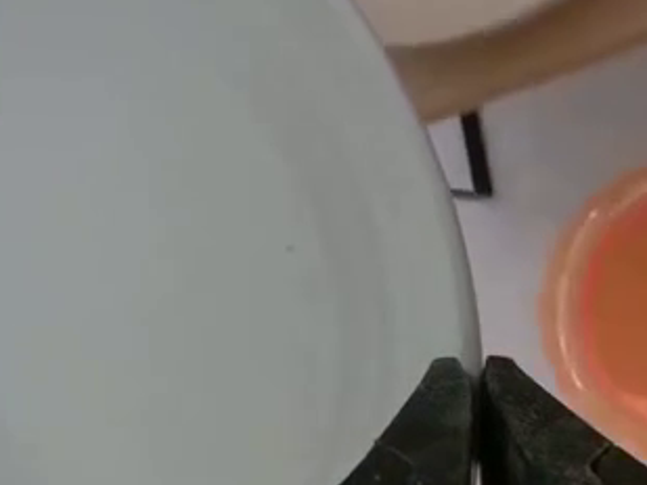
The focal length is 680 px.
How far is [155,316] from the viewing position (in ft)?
0.52

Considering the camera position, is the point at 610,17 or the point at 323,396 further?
the point at 610,17

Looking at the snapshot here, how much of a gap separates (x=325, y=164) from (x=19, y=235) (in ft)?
0.27

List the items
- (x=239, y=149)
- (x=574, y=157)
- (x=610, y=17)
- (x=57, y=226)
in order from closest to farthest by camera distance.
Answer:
(x=239, y=149)
(x=57, y=226)
(x=610, y=17)
(x=574, y=157)

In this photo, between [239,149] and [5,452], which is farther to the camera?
[5,452]

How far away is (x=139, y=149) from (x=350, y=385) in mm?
66

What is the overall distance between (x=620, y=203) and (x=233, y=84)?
0.26 metres

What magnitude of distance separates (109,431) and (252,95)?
0.09 meters

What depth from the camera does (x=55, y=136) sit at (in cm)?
15.8

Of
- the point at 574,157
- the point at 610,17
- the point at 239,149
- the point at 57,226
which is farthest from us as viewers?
the point at 574,157

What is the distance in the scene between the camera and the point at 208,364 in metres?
0.15

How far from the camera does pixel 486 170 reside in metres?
0.38

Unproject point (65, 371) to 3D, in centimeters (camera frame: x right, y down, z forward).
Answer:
(-6.1, 3.1, 17.3)

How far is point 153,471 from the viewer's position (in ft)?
0.54

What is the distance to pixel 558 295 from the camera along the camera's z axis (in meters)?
0.35

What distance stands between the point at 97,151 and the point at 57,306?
0.133 ft

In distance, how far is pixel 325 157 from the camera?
0.13m

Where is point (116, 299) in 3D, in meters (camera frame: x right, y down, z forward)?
(-0.046, 0.013, 0.162)

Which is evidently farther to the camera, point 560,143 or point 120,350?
point 560,143

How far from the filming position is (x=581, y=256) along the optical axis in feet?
1.12

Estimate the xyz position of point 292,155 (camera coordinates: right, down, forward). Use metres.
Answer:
(-0.005, -0.016, 0.132)

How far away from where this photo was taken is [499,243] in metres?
0.38

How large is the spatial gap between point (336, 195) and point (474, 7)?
125 millimetres
